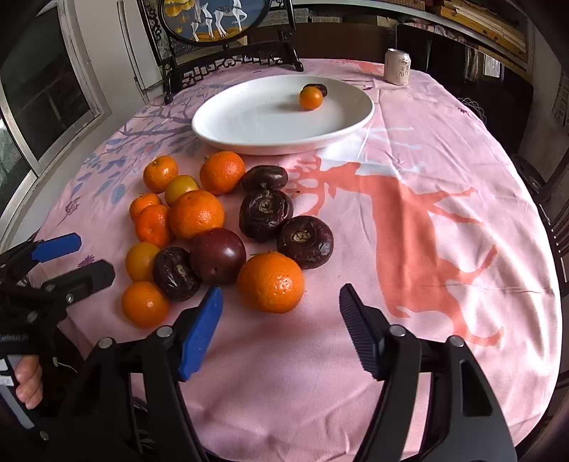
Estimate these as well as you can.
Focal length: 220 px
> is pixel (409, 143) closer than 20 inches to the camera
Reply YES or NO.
YES.
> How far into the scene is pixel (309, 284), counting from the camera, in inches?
Roughly 5.8 inches from the viewpoint.
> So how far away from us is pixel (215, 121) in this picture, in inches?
About 11.3 inches.
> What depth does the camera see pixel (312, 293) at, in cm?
14.3 centimetres or so.
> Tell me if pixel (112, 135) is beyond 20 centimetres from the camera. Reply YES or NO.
YES.
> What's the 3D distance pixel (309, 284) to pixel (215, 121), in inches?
~10.8 inches
